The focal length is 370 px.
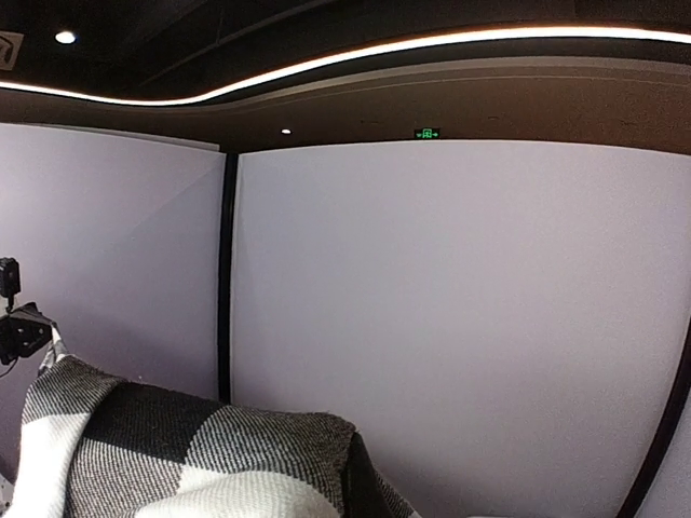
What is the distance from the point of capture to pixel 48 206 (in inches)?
26.78

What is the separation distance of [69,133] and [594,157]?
1116 millimetres

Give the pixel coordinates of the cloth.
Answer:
(216, 453)

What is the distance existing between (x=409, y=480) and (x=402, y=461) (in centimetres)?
5.7

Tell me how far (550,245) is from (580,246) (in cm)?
5.8

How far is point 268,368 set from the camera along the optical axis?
105.3 centimetres

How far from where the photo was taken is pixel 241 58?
9.059 ft

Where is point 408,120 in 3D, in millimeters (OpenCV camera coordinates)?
(528, -1009, 2515)

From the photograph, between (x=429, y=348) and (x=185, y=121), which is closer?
(x=429, y=348)

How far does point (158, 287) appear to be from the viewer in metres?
0.956

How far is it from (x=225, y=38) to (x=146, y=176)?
1.879m

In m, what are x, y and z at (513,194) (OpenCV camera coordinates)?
(0.332, -0.122, 0.631)

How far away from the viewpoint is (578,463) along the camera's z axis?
1.802 feet

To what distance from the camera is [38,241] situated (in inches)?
26.51

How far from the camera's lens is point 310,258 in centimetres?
93.3

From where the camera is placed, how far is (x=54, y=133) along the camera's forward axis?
2.162 ft

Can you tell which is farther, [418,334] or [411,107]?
[411,107]

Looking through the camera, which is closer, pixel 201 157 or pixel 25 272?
pixel 25 272
